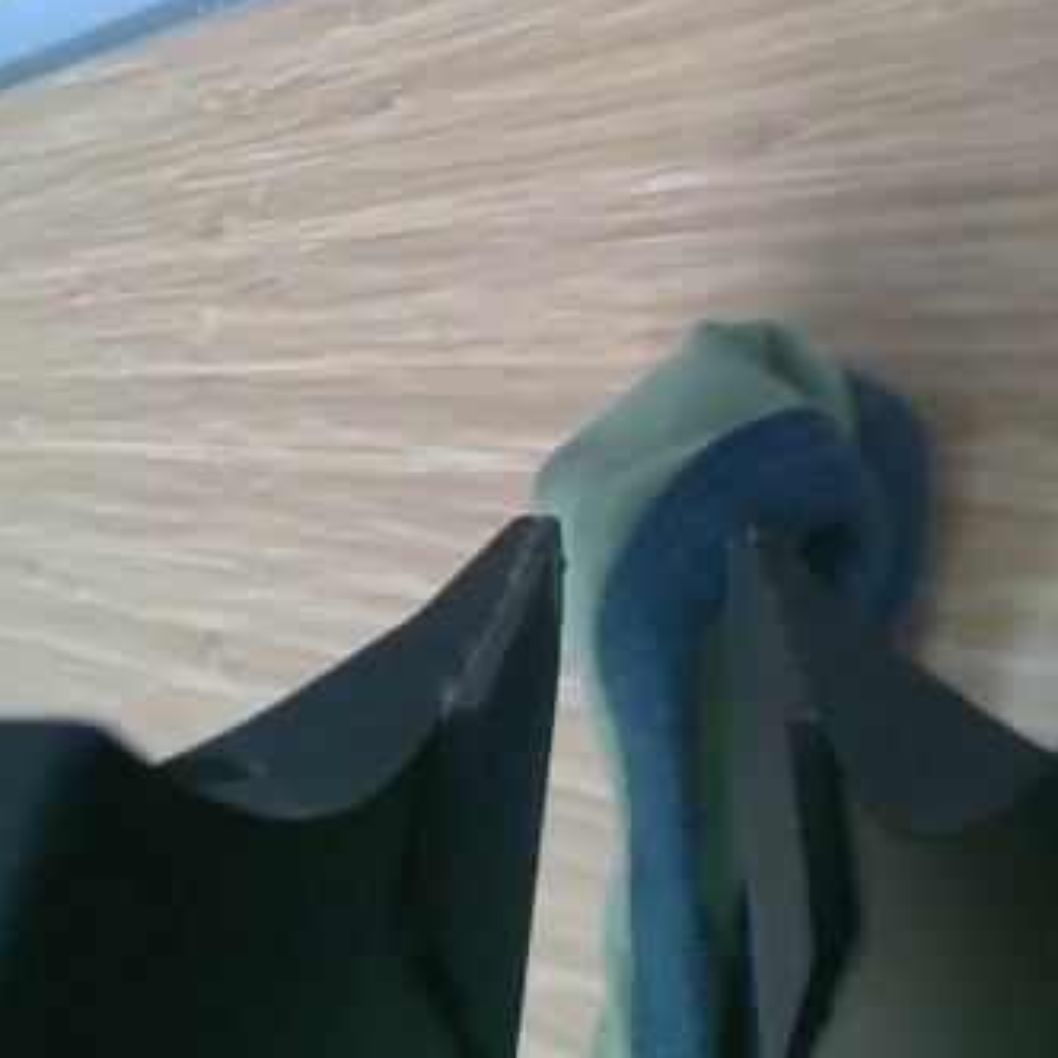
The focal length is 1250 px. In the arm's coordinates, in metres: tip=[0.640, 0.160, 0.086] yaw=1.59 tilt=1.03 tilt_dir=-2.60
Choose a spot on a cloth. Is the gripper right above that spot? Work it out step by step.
Cloth: pixel (753, 428)
Where the gripper would land: (663, 539)
Offset right in the image ~ 0.004 m
Offset up in the image ~ 0.013 m
Image right, in the arm's axes = (cos(yaw), sin(yaw)) = (cos(1.59), sin(1.59)) = (-0.019, 1.000)
Image up, in the arm's axes = (-sin(yaw), cos(yaw)) = (-1.000, -0.019)
Move = offset right * image right + offset up * image up = 0.004 * (-0.019, 1.000) + 0.013 * (-1.000, -0.019) = (-0.013, 0.004) m
New position = tip + move = (0.640, 0.160) + (-0.013, 0.004) = (0.627, 0.164) m
Distance to move = sqrt((-0.013)**2 + 0.004**2) = 0.014 m
Lined up (within 0.02 m)? 0.014 < 0.02, so yes
